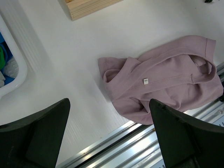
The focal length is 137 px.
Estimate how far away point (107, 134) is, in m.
0.341
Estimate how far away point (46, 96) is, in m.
0.334
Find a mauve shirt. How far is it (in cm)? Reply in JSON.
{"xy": [164, 80], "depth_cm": 33.7}
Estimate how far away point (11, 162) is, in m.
0.066
